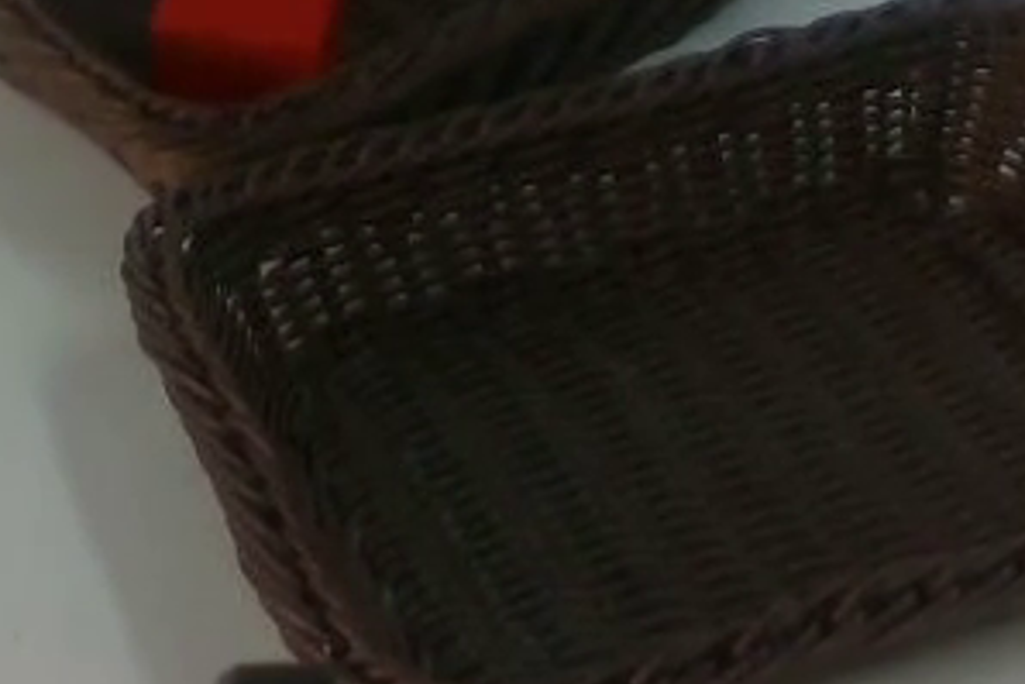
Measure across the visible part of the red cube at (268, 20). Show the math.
True size ≈ 5.1 cm
Edge pixels: (157, 9), (335, 27)
Apparent size = √((335 - 157)² + (27 - 9)²) = 179 px
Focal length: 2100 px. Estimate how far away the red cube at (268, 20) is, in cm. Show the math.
Distance = focal length × true size / apparent size = 2100 × 5.1 / 179 = 59.8 cm
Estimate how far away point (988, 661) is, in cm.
51.3
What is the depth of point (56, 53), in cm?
58.5
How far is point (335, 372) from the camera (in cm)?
56.4
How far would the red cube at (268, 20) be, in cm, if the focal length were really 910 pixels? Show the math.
Distance = focal length × true size / apparent size = 910 × 5.1 / 179 = 25.9 cm
